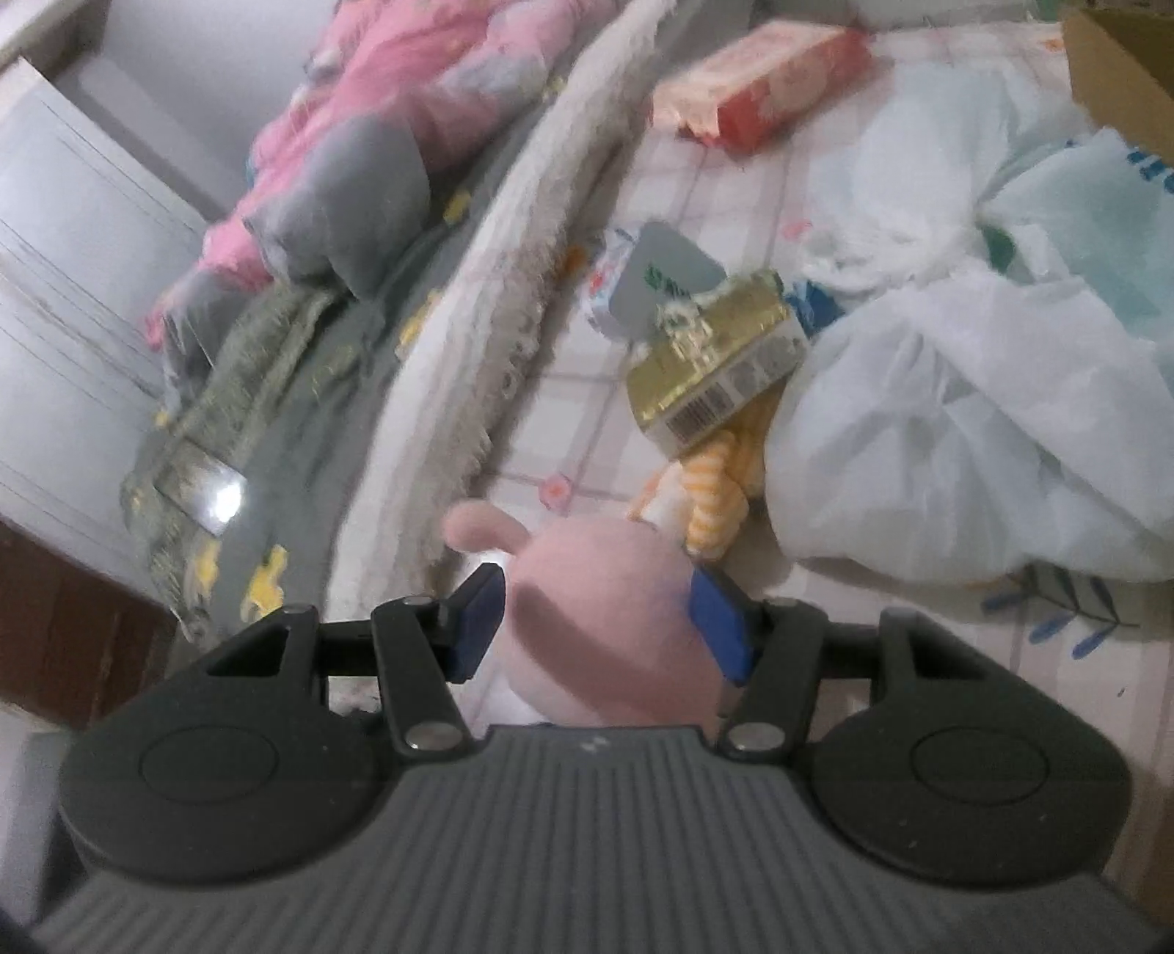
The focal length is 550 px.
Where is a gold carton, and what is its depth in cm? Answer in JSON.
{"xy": [735, 339], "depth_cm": 20.3}
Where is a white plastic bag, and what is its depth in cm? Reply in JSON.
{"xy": [976, 425], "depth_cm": 13.1}
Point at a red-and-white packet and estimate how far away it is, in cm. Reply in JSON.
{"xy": [768, 78], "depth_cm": 34.4}
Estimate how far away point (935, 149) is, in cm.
14.7
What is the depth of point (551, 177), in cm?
40.6
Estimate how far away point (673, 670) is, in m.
0.13
